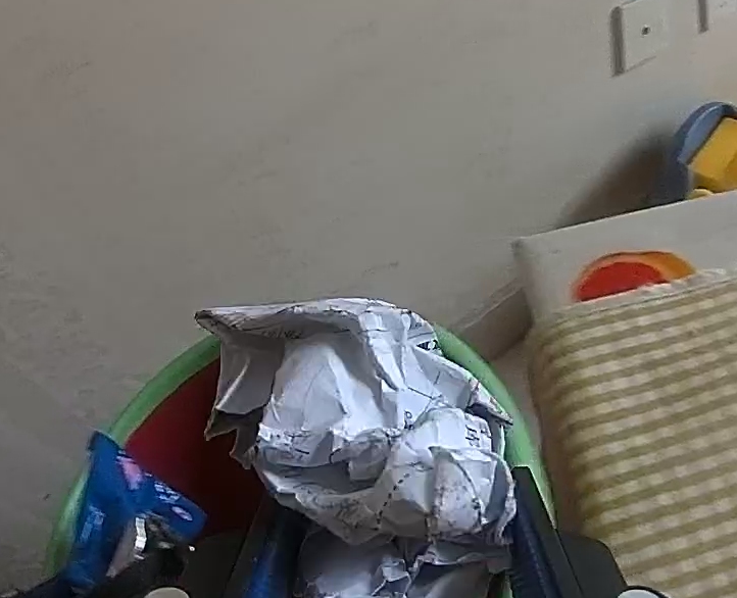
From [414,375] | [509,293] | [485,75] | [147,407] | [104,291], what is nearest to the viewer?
[414,375]

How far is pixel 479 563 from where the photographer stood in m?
0.103

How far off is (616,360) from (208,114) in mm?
342

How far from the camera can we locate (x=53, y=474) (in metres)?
0.564

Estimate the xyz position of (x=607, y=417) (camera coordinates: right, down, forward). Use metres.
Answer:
(0.106, 0.052, 0.261)

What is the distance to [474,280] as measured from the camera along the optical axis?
28.90 inches

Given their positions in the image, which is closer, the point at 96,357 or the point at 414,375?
the point at 414,375

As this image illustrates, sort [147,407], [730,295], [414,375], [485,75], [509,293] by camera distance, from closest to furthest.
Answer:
[414,375], [730,295], [147,407], [485,75], [509,293]

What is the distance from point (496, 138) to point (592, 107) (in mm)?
145

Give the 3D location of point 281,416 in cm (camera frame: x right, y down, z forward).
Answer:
(-1.4, 1.9, 10.1)

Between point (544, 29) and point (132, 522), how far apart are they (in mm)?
572

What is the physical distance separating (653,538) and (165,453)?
0.263m

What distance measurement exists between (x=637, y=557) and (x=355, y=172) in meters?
0.421

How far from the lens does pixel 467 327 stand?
0.774m

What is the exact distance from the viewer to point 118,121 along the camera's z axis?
1.380 feet

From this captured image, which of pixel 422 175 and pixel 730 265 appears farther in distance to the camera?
pixel 422 175

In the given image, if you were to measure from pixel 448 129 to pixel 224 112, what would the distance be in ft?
0.741

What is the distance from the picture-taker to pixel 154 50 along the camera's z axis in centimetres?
40.4

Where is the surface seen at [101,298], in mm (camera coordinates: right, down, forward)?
(-224, -2, 494)

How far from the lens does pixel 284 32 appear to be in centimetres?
44.8

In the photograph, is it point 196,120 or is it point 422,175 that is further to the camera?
point 422,175

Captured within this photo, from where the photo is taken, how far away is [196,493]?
1.179ft

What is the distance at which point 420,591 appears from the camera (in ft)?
0.328
